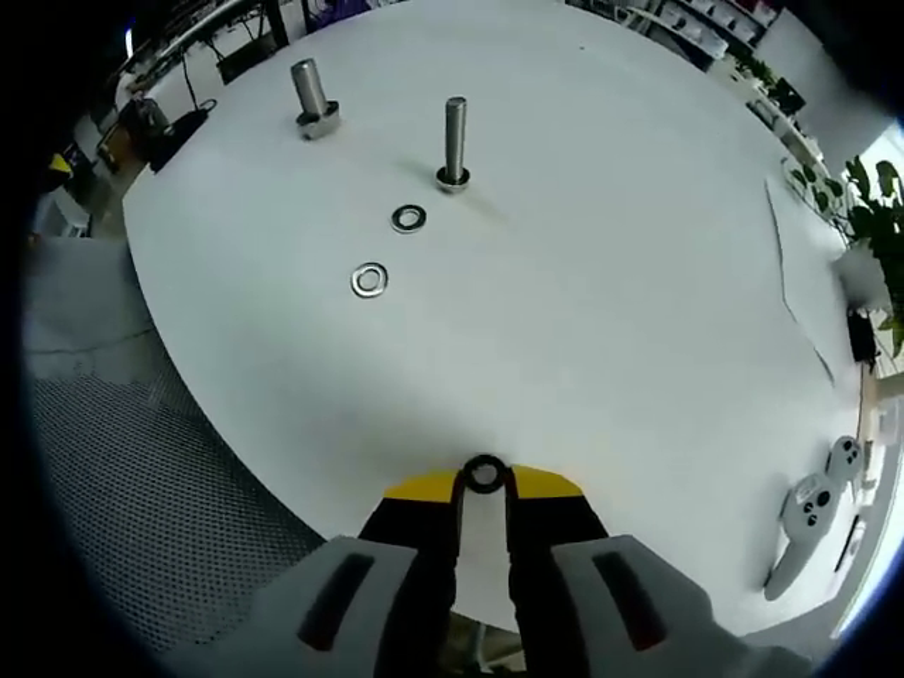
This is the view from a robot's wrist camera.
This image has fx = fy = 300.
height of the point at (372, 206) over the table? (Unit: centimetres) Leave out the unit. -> 0.0
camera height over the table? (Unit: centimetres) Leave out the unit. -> 13.4
